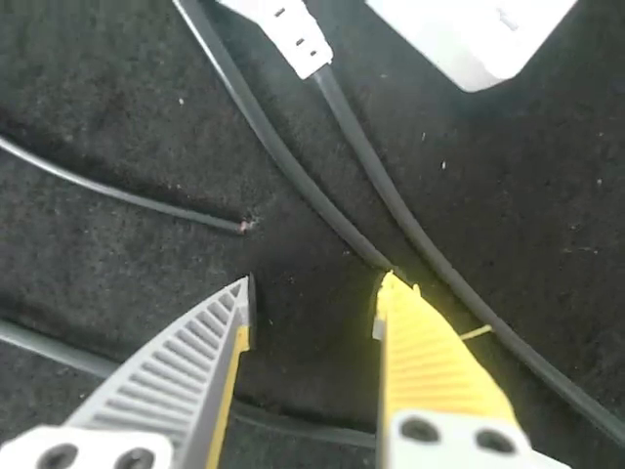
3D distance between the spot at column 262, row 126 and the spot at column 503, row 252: 7.3 cm.
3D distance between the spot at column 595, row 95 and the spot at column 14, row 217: 14.9 cm.
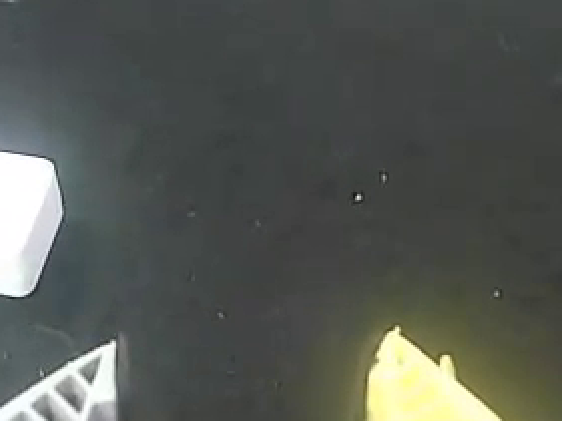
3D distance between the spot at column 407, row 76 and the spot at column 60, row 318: 13.3 cm.
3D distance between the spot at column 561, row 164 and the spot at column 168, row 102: 11.5 cm.
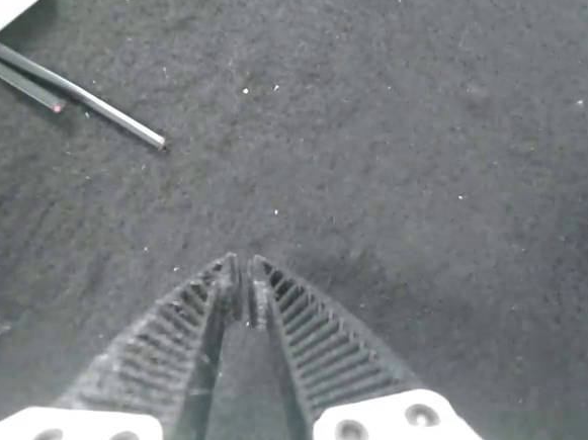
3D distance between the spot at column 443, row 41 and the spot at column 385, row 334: 10.7 cm.
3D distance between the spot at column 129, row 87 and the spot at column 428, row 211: 11.3 cm.
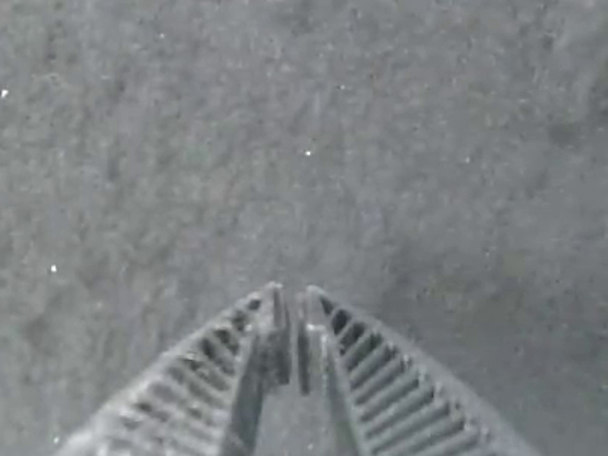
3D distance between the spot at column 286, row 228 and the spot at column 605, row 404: 8.0 cm.
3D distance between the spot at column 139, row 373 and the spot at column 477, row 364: 7.5 cm.
